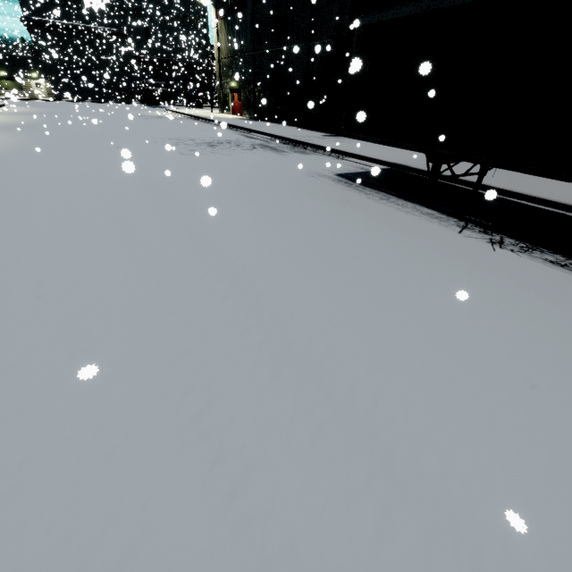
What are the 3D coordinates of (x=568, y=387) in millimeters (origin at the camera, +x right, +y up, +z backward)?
(2614, -937, -2643)

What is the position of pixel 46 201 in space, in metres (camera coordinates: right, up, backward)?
(-5.15, 1.82, -6.16)

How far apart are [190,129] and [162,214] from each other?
1721 cm

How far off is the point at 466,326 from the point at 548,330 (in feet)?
3.20

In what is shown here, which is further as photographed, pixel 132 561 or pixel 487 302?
pixel 487 302

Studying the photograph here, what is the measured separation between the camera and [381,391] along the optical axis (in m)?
2.50

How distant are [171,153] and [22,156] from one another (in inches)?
190

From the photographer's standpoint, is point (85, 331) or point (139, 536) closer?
point (139, 536)

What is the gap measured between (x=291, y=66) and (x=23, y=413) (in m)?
25.7

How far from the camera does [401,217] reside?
21.0ft

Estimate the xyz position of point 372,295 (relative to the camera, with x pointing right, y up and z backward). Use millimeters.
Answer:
(1133, -123, -3756)

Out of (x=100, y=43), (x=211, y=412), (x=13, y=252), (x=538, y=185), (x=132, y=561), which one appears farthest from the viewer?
(x=100, y=43)

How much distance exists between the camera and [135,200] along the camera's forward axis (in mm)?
6484

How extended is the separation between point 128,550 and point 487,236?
6874 mm

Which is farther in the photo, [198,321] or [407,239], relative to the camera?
[407,239]

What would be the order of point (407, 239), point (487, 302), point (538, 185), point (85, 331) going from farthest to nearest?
1. point (538, 185)
2. point (407, 239)
3. point (487, 302)
4. point (85, 331)

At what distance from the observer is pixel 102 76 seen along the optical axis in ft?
147

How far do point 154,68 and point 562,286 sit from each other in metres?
62.2

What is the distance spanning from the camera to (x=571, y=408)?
96.7 inches

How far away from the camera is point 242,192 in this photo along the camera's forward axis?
294 inches

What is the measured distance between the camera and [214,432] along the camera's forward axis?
6.97 feet

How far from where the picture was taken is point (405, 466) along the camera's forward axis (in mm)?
1999

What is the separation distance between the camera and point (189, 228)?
5309 mm
